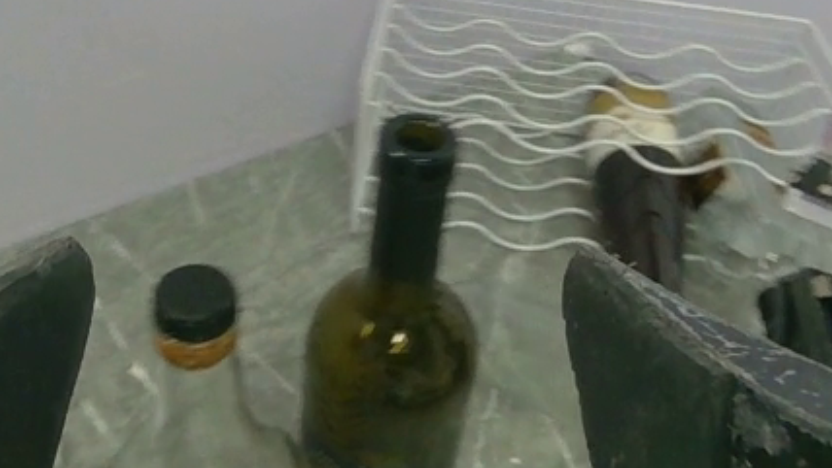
To keep the black cap located at (193, 292) from colliding with the bottle located at (393, 333), which sideways direction in the image should it not be moved, left or right? Right.
If the photo were rotated 90 degrees clockwise, would the bottle located at (393, 333) appear below or above the black cap located at (193, 292)? Below.
